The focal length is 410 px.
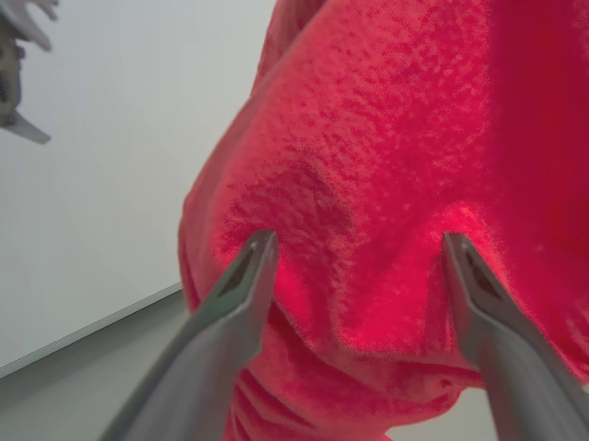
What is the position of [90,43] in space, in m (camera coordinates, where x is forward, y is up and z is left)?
(0.455, 0.189, 0.216)

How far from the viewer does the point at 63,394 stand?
0.625 m

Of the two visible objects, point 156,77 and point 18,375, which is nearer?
point 156,77

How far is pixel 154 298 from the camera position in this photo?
2.309 feet

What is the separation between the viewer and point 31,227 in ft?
1.672

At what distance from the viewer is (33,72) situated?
0.435 metres

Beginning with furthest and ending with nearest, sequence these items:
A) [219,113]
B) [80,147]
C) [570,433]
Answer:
[219,113] → [80,147] → [570,433]

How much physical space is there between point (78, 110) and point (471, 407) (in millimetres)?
692

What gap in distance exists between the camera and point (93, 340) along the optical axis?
0.706m

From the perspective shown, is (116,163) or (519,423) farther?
(116,163)

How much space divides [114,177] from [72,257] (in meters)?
0.117

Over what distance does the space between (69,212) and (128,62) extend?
19.6 cm

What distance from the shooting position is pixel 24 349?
22.92 inches

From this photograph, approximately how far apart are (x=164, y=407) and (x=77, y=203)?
52.6 cm

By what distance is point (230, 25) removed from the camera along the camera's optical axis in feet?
1.822

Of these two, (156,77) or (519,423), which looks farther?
(156,77)

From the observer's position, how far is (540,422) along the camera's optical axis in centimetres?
5.9

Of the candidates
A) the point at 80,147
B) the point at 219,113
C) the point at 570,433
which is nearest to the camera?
the point at 570,433

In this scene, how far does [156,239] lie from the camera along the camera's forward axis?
64.6 cm

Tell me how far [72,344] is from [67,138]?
1.212 feet

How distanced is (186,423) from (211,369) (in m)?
0.010

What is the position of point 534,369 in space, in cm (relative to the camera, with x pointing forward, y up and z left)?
(6.5, -2.5, -4.0)

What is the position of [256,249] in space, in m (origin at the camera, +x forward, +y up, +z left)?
(0.101, -0.007, 0.009)
